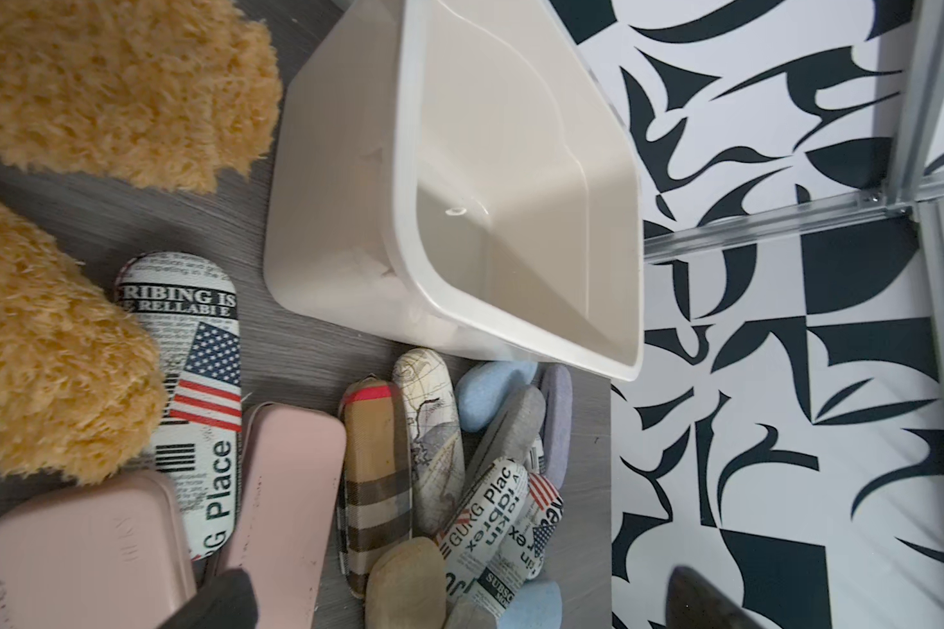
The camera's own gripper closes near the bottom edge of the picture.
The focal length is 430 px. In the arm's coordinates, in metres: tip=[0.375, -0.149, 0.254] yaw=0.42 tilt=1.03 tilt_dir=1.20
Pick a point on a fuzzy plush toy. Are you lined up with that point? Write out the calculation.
Fuzzy plush toy: pixel (105, 78)
Where the gripper would land if it went straight down: (164, 506)
Error right in the picture ≈ -0.056 m
Error up in the picture ≈ 0.142 m
Picture right, in the arm's axes = (cos(yaw), sin(yaw)) = (cos(0.42), sin(0.42)) = (0.913, 0.408)
Picture up, in the arm's axes = (-sin(yaw), cos(yaw)) = (-0.408, 0.913)
Move = error right · picture right + error up · picture up = -0.056 · (0.913, 0.408) + 0.142 · (-0.408, 0.913) = (-0.109, 0.107) m
Target = tip + move = (0.375, -0.149) + (-0.109, 0.107) = (0.266, -0.042) m
Distance to move = √((-0.109)² + 0.107²) = 0.153 m
Lined up (within 0.02 m)? 0.153 ≥ 0.02, so no
